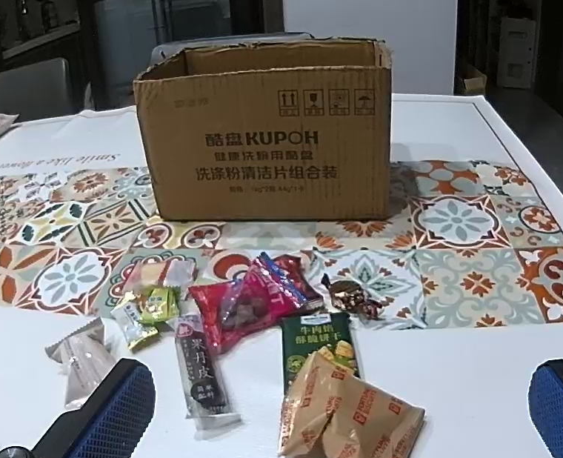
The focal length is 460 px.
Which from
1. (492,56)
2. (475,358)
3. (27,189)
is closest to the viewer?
(475,358)

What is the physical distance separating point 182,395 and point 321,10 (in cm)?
141.7

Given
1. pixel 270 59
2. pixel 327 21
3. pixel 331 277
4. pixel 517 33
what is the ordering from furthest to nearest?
pixel 517 33 → pixel 327 21 → pixel 270 59 → pixel 331 277

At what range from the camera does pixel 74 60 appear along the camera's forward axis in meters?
2.588

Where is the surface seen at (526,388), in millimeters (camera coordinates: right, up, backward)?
(154, -104, -250)

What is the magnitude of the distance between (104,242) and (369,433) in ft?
1.118

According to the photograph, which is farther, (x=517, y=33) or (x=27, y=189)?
(x=517, y=33)

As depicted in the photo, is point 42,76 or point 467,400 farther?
point 42,76

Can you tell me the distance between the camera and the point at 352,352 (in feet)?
0.940

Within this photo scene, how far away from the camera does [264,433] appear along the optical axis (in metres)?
0.253

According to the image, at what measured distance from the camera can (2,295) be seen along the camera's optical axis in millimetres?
388

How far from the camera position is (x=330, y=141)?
39.0 centimetres

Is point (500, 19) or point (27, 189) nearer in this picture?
point (27, 189)

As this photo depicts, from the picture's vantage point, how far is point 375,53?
47.0 centimetres

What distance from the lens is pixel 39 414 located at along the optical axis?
0.272 m

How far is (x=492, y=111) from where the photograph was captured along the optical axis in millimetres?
683

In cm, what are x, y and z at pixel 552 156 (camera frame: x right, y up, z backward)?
(145.4, 39.5, -213.4)

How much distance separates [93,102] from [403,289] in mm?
1848

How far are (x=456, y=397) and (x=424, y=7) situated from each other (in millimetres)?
1423

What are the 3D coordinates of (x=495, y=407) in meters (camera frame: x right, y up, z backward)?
(0.129, -0.111, -0.243)

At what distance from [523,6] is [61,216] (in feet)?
12.366

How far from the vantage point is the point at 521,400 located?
0.796 ft
